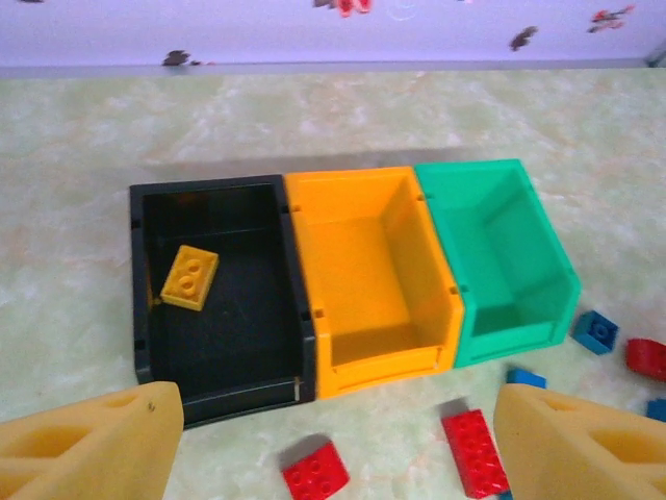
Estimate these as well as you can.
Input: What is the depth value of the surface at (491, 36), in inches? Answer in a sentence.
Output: The depth of the surface at (491, 36) is 22.8 in.
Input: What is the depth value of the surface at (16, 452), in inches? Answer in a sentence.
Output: The depth of the surface at (16, 452) is 2.6 in.
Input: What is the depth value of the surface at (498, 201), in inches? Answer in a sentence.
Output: The depth of the surface at (498, 201) is 17.1 in.
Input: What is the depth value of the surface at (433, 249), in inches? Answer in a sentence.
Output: The depth of the surface at (433, 249) is 13.6 in.
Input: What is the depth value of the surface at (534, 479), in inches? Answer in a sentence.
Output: The depth of the surface at (534, 479) is 3.0 in.
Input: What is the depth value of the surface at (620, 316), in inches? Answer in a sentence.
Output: The depth of the surface at (620, 316) is 17.8 in.
